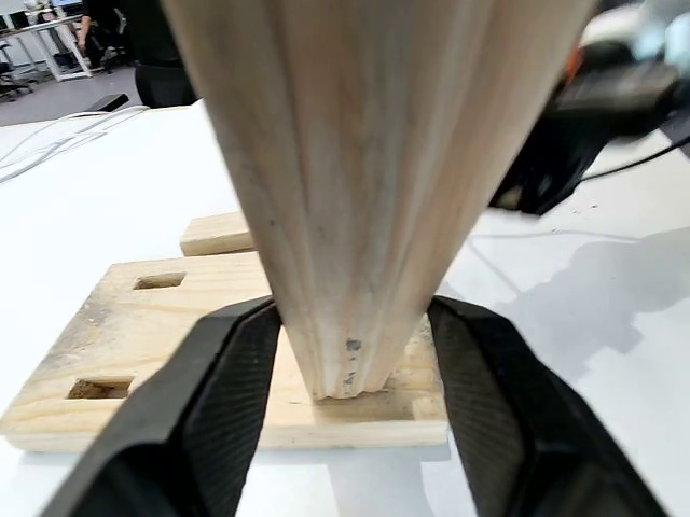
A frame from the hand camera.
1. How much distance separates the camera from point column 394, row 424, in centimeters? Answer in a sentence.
The depth of point column 394, row 424 is 13.8 cm.
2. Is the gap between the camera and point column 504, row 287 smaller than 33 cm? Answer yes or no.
yes
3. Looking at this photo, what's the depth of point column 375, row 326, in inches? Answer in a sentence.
The distance from the camera to point column 375, row 326 is 3.5 in.
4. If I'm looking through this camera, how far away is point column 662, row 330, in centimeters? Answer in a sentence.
The estimated depth of point column 662, row 330 from the camera is 19.1 cm.
